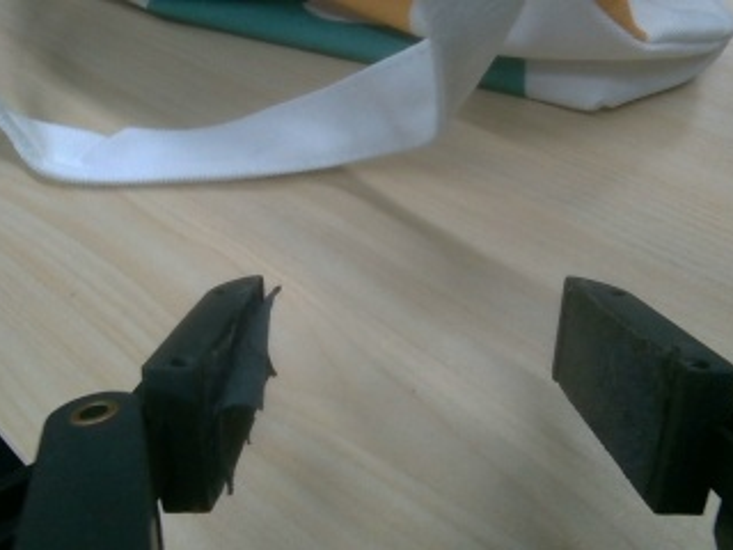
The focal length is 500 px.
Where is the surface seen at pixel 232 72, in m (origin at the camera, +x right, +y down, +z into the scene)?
(-0.057, -0.086, 0.210)

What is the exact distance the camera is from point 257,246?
6.25 inches

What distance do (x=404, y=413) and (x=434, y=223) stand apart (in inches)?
2.28

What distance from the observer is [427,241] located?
152mm

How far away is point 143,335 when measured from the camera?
152mm

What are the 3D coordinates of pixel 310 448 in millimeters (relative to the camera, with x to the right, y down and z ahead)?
(-14, 44, 126)

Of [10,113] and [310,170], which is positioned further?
[10,113]

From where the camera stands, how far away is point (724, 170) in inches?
5.67

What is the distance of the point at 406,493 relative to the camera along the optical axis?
118mm

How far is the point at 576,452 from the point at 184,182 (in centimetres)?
15.2

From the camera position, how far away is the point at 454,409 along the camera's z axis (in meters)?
0.125

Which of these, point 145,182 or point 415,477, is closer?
point 415,477

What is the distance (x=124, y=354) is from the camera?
14.8 centimetres

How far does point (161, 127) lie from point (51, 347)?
95 millimetres

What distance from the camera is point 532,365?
0.127 meters

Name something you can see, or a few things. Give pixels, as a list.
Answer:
- bag (615, 53)
- strap (259, 138)

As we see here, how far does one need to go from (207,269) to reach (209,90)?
89 millimetres

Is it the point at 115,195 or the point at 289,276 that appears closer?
the point at 289,276
